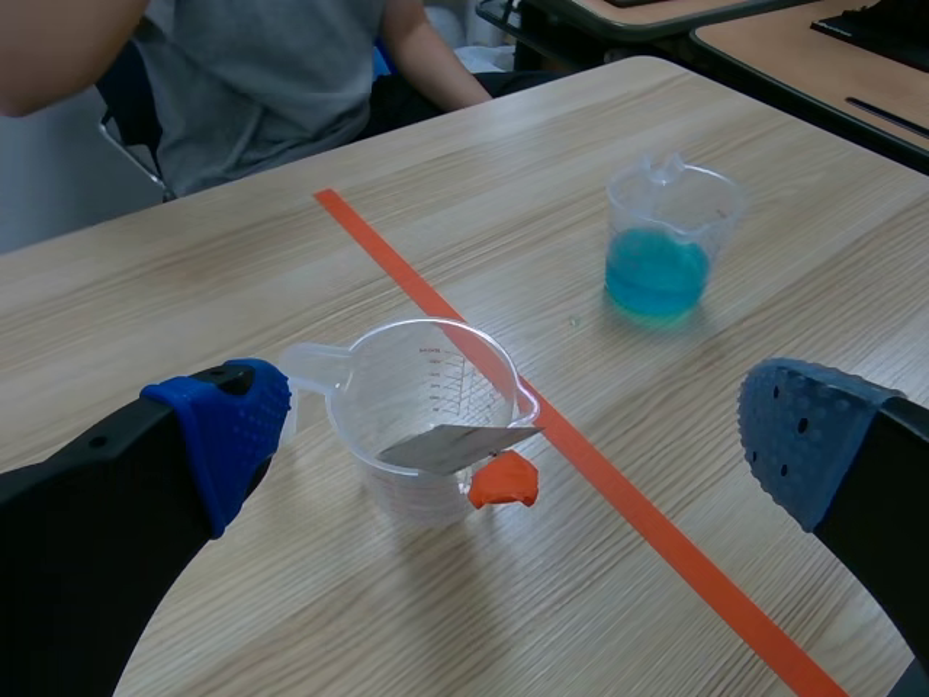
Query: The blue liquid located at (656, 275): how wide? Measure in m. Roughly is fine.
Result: 0.07m
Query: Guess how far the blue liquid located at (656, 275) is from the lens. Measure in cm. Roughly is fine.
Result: 40cm
